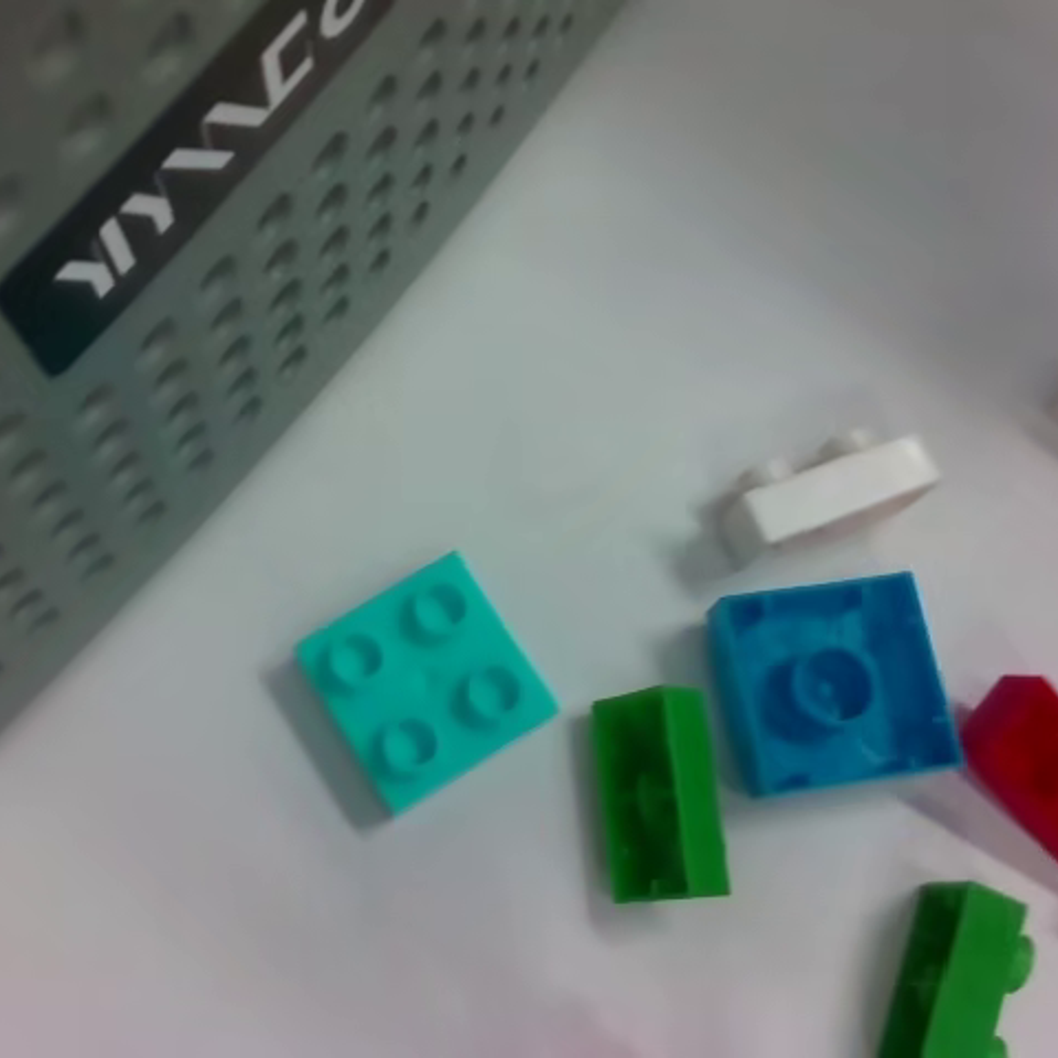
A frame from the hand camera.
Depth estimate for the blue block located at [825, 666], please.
~0.216 metres
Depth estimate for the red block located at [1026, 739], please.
~0.212 metres
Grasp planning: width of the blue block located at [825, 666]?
~0.033 metres
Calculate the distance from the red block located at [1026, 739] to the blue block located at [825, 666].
~0.032 metres
